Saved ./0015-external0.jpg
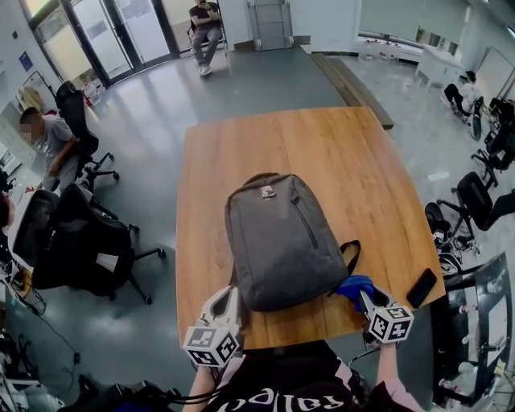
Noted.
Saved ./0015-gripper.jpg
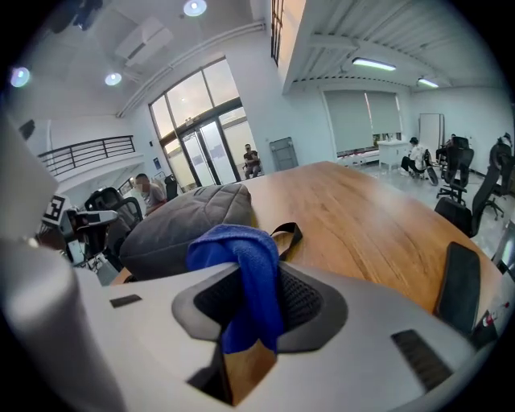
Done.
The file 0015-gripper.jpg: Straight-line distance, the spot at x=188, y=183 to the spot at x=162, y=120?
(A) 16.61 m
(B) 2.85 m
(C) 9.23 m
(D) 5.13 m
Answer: (B) 2.85 m
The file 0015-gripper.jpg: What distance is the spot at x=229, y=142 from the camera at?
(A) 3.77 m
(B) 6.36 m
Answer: (A) 3.77 m
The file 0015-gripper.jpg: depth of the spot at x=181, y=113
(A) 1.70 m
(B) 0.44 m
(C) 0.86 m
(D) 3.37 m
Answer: (D) 3.37 m
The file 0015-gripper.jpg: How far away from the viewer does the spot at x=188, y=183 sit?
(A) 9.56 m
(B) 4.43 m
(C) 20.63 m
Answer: (B) 4.43 m
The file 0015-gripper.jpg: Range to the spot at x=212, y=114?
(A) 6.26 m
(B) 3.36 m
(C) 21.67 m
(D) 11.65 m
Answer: (B) 3.36 m
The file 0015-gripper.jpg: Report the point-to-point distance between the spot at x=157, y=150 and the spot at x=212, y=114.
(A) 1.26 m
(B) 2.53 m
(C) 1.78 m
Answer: (B) 2.53 m
